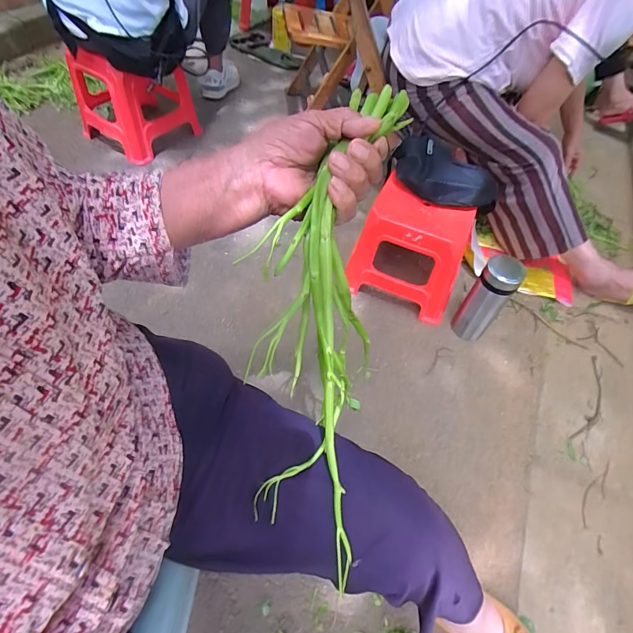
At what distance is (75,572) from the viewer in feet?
0.772

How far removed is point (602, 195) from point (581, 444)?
105.2cm

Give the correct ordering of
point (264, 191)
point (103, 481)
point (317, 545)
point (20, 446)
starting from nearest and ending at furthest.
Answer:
1. point (20, 446)
2. point (103, 481)
3. point (264, 191)
4. point (317, 545)

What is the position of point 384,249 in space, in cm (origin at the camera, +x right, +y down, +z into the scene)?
(19.0, -18.8, 111.0)

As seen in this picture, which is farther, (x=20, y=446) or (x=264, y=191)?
(x=264, y=191)

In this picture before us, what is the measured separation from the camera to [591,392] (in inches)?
36.91

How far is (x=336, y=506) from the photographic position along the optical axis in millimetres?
357

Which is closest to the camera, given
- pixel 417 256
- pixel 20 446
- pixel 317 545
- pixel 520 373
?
pixel 20 446

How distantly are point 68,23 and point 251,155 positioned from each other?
3.978 ft

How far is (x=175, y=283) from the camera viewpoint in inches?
15.08

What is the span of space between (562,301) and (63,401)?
1.202 m

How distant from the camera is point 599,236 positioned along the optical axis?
4.185ft

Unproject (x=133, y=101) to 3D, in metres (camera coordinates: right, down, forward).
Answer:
(-0.565, -0.667, 1.227)

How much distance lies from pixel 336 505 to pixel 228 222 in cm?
26.6

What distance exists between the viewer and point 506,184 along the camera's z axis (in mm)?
1037

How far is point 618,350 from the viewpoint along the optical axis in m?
1.013

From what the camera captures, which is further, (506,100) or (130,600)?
(506,100)

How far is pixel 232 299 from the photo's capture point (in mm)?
1005

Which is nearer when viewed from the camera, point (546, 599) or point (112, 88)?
point (546, 599)

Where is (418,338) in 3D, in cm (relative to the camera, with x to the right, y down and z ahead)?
(25.6, 5.6, 99.6)

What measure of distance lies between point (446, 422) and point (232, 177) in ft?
2.432

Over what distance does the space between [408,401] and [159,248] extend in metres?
0.704

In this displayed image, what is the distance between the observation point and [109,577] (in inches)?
10.23
